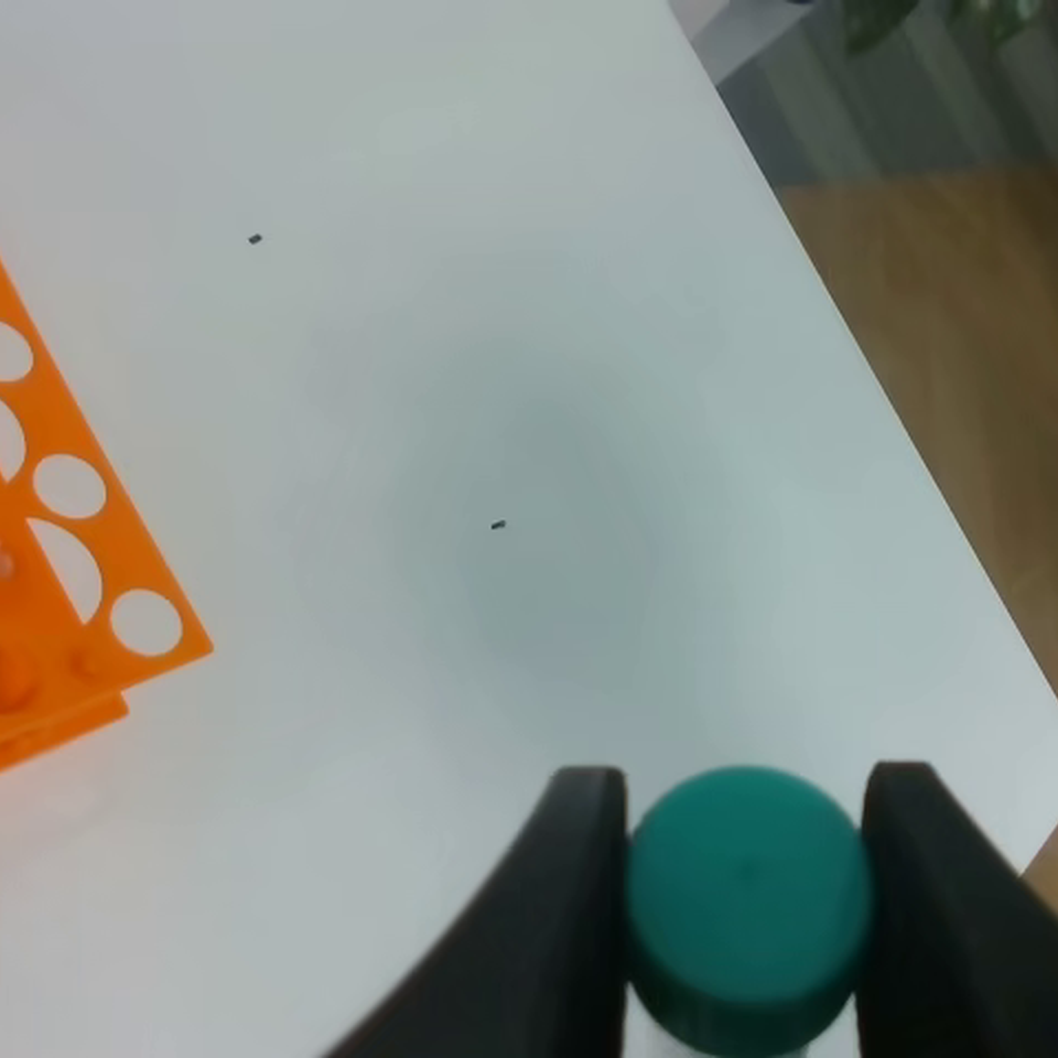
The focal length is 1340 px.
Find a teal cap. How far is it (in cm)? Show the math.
Position in the image: (750, 893)
Edges: (629, 912), (871, 912)
Size in the image = 871 - 629 = 242 px
Actual size ≈ 1.9 cm
Distance from the camera = focal length · actual size / size in the image = 1340 · 1.9 / 242 = 10.5 cm
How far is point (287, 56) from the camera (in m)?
0.50
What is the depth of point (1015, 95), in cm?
328.1
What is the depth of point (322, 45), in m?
0.52
